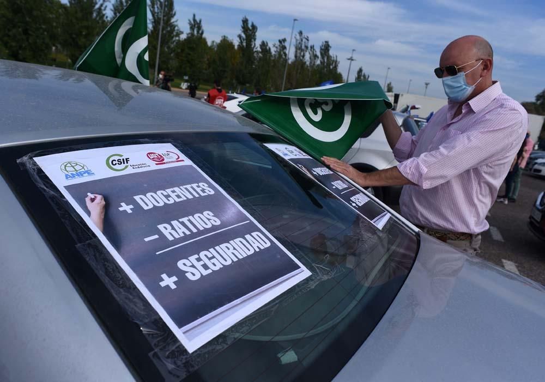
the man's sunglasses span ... 0.15m
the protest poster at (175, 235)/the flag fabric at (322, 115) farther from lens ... the flag fabric
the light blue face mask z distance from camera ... 1.84m
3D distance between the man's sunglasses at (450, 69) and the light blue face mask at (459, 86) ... 0.06m
